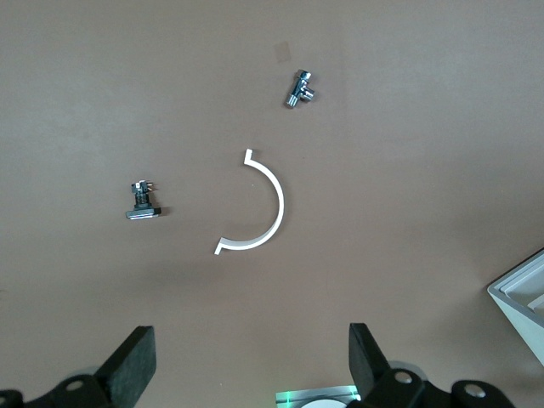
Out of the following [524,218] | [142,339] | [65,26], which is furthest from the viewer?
[524,218]

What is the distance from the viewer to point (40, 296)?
624 millimetres

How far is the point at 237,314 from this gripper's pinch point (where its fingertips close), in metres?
0.489

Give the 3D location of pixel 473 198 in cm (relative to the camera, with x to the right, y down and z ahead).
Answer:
(35.1, -1.6, 57.8)

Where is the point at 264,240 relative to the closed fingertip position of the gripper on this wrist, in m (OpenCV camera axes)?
(-0.007, -0.004, 0.418)

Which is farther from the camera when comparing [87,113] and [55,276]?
[55,276]

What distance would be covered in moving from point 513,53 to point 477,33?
6.9 cm

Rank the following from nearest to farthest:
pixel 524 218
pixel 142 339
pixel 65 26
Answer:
1. pixel 142 339
2. pixel 65 26
3. pixel 524 218

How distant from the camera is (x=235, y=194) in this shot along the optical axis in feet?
1.905

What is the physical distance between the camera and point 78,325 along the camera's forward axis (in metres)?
0.636

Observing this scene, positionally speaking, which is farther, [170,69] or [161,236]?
[161,236]

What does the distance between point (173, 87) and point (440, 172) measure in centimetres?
47.7

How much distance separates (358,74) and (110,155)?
443 mm

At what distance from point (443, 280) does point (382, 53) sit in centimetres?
41.9

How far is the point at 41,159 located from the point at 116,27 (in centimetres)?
26.1

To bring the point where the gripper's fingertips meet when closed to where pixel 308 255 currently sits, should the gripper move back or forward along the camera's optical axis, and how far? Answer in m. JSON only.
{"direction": "forward", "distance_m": 0.439}

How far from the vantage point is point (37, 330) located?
2.095ft

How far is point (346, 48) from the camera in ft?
1.737

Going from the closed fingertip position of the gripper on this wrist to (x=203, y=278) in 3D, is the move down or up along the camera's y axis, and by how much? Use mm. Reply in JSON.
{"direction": "down", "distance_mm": 69}

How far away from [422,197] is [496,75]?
22.9 centimetres

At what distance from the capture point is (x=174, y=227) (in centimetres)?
59.4

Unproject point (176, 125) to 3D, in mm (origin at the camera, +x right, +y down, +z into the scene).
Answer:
(-167, -140, 557)

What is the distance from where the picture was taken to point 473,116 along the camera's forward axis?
55.0 cm

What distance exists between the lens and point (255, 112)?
1.809 ft

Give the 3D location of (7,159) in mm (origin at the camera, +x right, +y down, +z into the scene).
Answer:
(-467, -84, 571)

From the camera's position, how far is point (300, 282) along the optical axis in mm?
614

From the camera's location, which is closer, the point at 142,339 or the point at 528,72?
the point at 142,339
